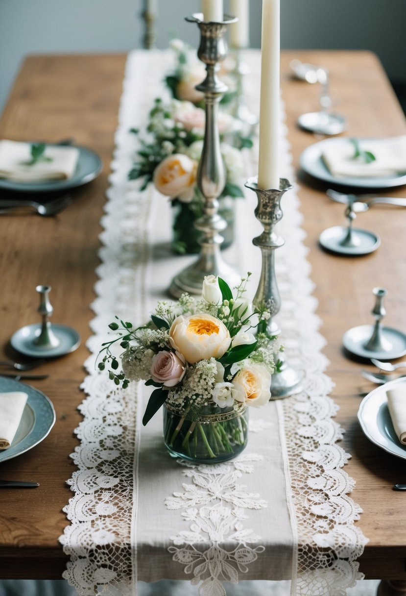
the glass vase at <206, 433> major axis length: 0.3 ft
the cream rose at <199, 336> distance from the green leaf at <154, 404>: 0.3 ft
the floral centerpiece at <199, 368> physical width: 0.7 ft
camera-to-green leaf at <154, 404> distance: 4.8 ft
